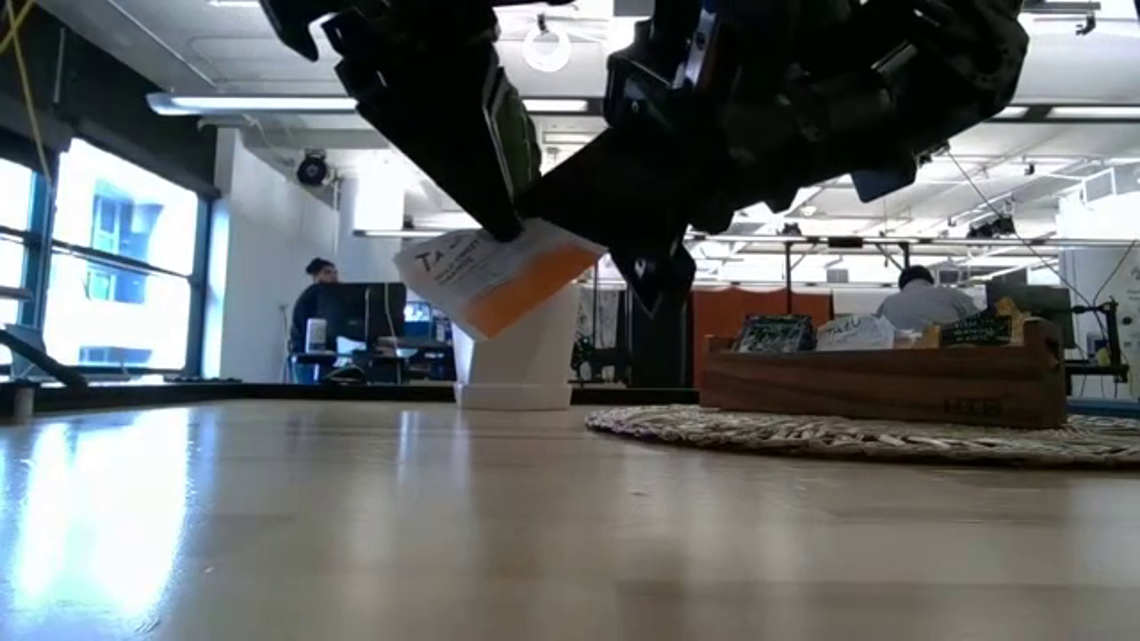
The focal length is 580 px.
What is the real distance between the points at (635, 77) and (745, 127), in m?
0.06
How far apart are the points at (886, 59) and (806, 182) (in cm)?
11.3
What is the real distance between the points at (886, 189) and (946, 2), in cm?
10.5
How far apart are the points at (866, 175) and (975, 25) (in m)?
0.08
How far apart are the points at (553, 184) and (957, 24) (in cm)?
22.1
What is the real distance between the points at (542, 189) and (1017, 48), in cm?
26.9
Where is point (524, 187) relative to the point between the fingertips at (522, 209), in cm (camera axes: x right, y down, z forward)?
0.1, -0.8, -0.6
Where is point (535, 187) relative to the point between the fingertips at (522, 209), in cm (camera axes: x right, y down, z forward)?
0.6, -0.8, -0.7
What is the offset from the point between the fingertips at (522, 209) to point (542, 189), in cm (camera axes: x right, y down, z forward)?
0.9, -0.7, -0.8
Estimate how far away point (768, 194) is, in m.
0.30
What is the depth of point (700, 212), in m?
0.30
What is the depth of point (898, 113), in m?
0.30
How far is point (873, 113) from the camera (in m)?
0.29
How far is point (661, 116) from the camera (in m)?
0.25
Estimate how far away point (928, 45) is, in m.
0.29
